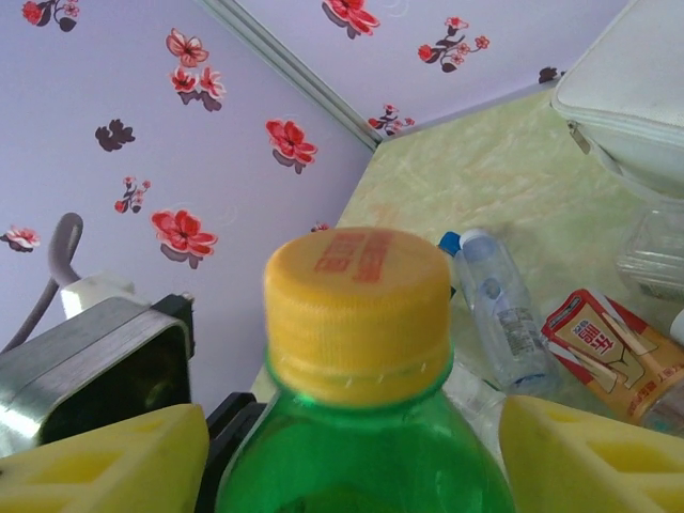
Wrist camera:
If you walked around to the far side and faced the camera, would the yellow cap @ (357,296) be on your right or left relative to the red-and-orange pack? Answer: Right.
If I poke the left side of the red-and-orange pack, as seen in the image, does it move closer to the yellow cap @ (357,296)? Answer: No.
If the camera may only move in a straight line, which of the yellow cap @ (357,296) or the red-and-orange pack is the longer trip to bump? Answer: The red-and-orange pack.
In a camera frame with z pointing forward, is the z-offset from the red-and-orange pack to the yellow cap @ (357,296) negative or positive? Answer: Negative.
